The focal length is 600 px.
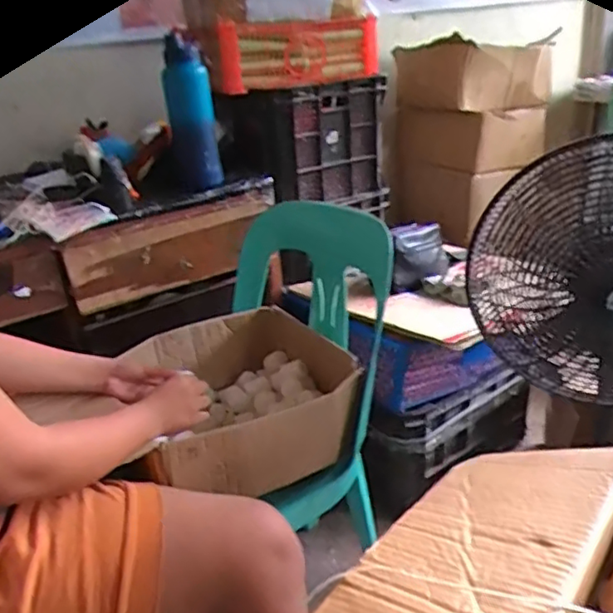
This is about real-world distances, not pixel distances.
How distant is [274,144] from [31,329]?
2.118 feet

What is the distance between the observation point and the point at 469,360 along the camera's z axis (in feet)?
4.553

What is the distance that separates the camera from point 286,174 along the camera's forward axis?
137.8cm

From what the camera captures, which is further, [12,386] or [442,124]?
[442,124]

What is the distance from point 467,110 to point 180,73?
1.143 m

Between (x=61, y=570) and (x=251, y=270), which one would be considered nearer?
(x=61, y=570)

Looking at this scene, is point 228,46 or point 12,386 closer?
point 12,386

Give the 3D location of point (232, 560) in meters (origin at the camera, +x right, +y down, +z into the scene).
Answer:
(-0.090, 0.308, 0.732)

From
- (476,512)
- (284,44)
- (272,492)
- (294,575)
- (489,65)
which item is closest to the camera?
(476,512)

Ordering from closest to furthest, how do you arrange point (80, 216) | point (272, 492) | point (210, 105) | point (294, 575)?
point (294, 575) → point (272, 492) → point (80, 216) → point (210, 105)

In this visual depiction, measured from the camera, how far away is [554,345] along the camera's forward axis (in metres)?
0.982

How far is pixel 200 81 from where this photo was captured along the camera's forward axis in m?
1.182

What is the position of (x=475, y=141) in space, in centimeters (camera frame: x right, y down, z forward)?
(56.0, -54.6, 199.9)

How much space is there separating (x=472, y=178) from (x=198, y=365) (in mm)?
1262

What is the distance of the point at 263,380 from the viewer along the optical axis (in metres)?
1.165

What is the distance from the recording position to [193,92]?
3.864ft

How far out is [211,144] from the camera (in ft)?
4.159

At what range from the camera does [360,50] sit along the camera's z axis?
5.056ft

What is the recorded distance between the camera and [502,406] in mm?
1531

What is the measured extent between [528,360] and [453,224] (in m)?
1.208

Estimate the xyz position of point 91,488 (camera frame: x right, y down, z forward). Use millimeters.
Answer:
(-267, 227, 751)

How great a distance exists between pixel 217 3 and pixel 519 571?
4.025ft

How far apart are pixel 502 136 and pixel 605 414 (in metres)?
1.177
